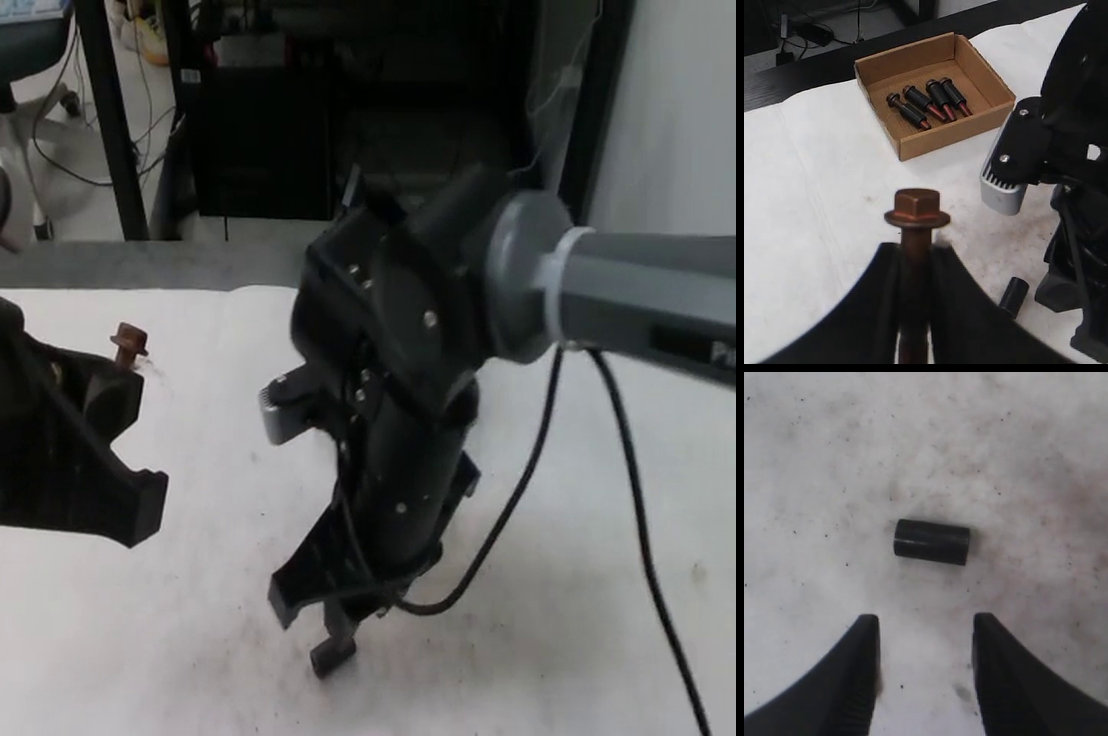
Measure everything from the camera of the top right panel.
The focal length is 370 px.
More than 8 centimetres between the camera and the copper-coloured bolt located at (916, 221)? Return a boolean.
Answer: true
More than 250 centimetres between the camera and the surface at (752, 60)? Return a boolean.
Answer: false
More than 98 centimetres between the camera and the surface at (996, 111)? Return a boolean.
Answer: false
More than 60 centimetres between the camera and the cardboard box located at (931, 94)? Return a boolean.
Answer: false
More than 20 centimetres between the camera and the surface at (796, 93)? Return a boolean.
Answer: true
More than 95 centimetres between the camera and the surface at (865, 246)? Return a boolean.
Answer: false
